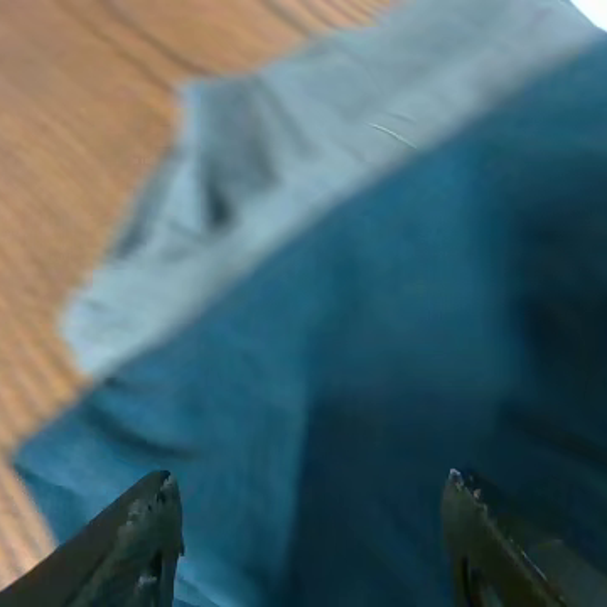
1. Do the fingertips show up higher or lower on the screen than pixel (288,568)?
Higher
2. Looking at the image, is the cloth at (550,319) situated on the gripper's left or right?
Right
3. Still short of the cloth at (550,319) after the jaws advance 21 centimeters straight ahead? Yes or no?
No
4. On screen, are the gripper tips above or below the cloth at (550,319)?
Below
